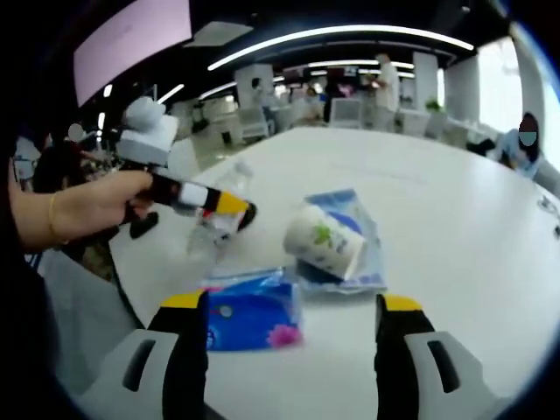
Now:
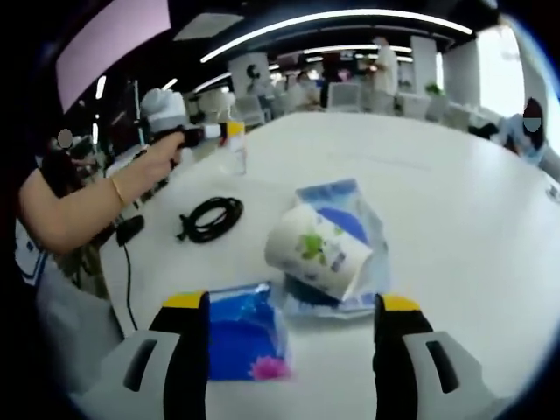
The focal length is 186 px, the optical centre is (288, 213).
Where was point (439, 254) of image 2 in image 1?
[425, 250]
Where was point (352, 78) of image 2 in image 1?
[354, 93]
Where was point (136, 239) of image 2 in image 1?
[150, 232]
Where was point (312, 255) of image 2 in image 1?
[323, 240]
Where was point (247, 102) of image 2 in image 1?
[251, 113]
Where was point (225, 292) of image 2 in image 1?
[241, 277]
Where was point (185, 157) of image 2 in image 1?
[190, 164]
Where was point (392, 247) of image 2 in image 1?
[385, 244]
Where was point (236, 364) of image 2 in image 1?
[255, 333]
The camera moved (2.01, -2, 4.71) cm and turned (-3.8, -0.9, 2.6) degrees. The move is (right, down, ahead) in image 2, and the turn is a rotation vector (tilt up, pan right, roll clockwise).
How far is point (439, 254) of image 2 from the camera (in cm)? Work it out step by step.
Same point in image 1: (425, 250)
Lens distortion: too large to triangulate
Estimated depth: about 17.8 cm
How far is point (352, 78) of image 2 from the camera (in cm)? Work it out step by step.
Same point in image 1: (354, 93)
Lens distortion: too large to triangulate
Estimated depth: about 241.3 cm
